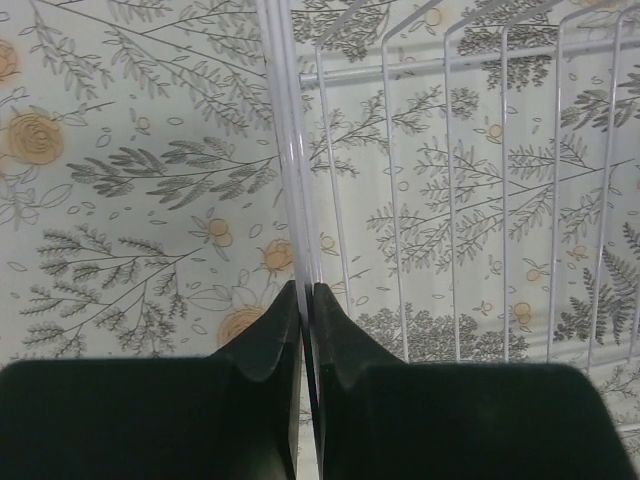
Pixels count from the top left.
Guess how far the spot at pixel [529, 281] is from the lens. Somewhere near 254 millimeters.
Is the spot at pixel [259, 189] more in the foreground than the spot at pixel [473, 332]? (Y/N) Y
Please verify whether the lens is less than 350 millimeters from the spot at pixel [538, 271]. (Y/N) Y
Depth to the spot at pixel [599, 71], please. The camera is 224 millimeters from the spot at pixel [599, 71].
